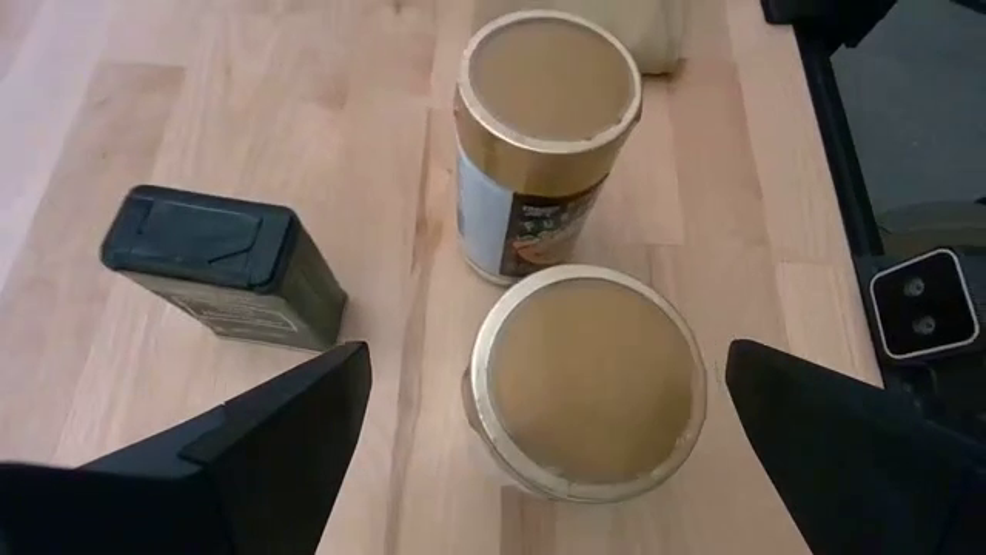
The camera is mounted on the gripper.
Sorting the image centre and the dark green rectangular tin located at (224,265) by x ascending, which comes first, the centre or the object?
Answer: the object
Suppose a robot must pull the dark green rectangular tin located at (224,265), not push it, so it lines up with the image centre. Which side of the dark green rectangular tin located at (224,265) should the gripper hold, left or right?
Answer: right
